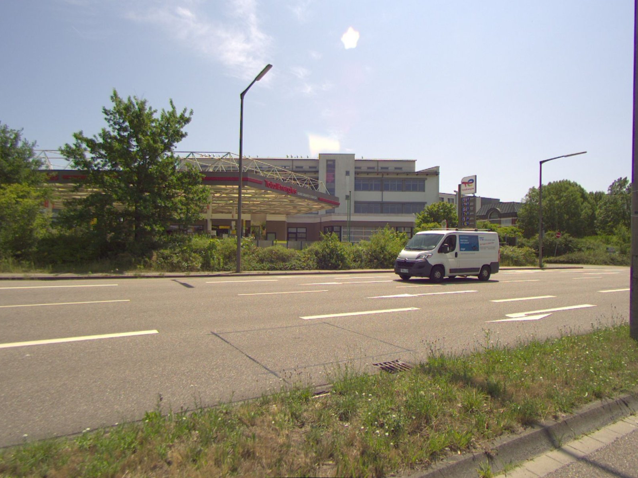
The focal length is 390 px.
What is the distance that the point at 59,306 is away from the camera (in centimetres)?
801

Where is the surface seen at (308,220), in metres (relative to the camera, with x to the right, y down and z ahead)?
(-1.26, -2.06, 46.76)

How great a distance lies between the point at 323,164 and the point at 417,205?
18723 mm

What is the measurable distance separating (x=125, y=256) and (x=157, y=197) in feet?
11.0

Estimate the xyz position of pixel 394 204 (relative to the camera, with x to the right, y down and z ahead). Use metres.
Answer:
(13.09, -5.85, 68.37)

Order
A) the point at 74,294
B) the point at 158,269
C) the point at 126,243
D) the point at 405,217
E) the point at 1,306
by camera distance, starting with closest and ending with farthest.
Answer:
the point at 1,306, the point at 74,294, the point at 158,269, the point at 126,243, the point at 405,217

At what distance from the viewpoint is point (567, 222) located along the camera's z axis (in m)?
57.1

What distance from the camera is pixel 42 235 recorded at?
20015mm

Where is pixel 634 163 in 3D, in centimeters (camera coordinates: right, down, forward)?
(445, -103, 561)

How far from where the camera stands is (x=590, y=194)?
72.6 m

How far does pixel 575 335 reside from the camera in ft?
18.6

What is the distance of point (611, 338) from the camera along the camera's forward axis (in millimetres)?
5611

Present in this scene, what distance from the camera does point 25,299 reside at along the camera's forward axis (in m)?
8.65

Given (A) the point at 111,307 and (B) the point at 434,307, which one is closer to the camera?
(A) the point at 111,307

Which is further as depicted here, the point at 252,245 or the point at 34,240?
the point at 252,245

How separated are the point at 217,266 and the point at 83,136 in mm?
9676

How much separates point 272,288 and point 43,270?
35.5ft

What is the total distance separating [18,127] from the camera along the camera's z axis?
2228cm

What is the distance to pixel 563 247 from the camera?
51027mm

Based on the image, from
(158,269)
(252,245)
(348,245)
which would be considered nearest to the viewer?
(158,269)

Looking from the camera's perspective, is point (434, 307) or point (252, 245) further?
point (252, 245)

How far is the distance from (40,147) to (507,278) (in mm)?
30222

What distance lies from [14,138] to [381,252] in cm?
2232
